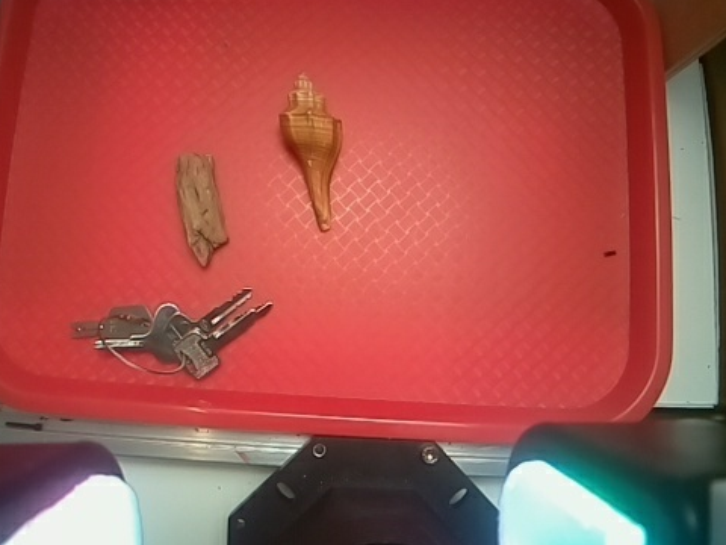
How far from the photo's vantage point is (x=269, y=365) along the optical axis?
0.903 feet

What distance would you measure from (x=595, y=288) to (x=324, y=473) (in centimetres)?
18.5

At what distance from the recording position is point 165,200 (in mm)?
281

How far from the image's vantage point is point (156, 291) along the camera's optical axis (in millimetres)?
274

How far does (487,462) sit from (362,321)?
10.5cm

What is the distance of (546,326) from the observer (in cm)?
29.2

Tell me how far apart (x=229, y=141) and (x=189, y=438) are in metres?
0.17

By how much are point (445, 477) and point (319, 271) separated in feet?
0.42

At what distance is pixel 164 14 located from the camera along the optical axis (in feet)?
0.96

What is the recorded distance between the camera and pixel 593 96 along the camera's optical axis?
31.1 centimetres

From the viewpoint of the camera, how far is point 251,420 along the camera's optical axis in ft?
0.85

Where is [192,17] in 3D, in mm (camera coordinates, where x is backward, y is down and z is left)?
(-294, -157, 103)

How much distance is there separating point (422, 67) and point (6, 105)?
25.1 centimetres

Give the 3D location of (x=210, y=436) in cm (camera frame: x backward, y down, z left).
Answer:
(-26.7, 9.1, 8.3)

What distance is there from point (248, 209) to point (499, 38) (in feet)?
0.60

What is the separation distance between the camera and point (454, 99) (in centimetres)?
30.3

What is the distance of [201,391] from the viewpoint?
0.27 m

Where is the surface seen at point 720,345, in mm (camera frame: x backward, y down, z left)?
(-303, 43, -213)
